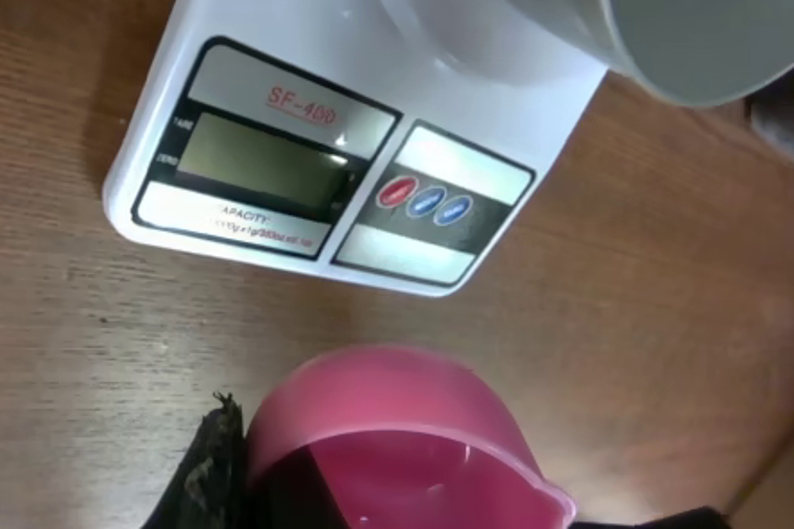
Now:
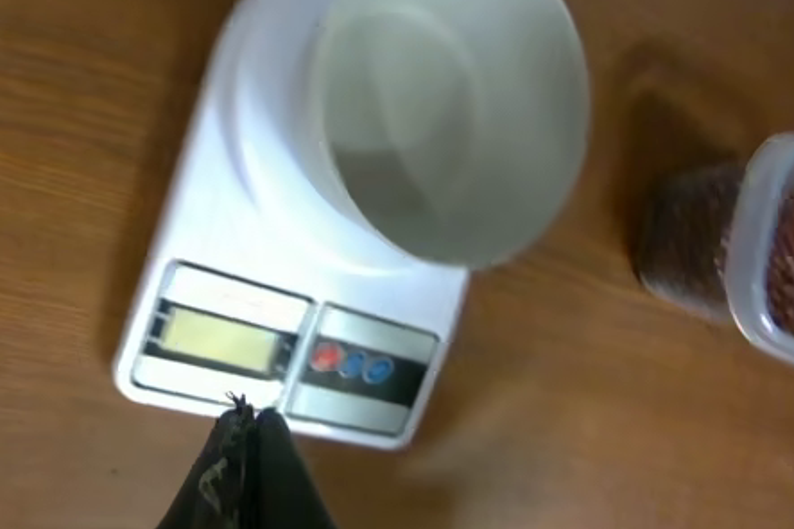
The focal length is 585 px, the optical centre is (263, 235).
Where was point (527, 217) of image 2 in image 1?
[783, 33]
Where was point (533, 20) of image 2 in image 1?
out of view
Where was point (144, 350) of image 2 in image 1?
[154, 173]
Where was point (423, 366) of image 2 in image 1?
[507, 208]
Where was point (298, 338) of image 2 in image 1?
[368, 165]
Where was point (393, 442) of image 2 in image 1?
[444, 291]
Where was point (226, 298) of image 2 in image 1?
[282, 105]
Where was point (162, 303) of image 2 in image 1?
[187, 106]
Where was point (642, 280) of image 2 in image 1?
[751, 113]
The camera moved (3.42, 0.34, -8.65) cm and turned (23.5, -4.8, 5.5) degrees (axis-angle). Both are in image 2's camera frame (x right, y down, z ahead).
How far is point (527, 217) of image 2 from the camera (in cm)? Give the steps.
Match in image 1: (783, 33)
Lens distortion: too large to triangulate
Estimated depth ~ 22.9 cm
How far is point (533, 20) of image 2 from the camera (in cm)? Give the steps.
Match in image 1: out of view, so can't triangulate
Estimated depth ~ 22.8 cm
